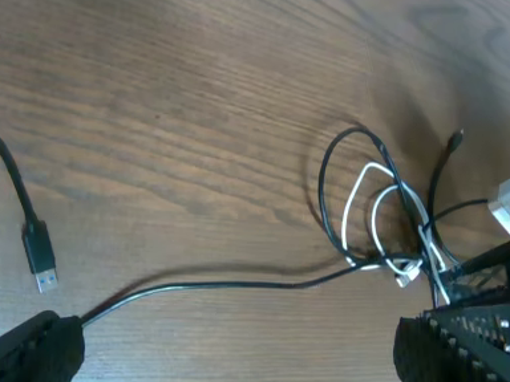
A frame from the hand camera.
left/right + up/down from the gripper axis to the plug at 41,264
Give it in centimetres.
13.0 cm left, 9.9 cm down
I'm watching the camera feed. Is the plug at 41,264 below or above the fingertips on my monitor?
above
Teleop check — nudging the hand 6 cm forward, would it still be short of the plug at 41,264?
yep
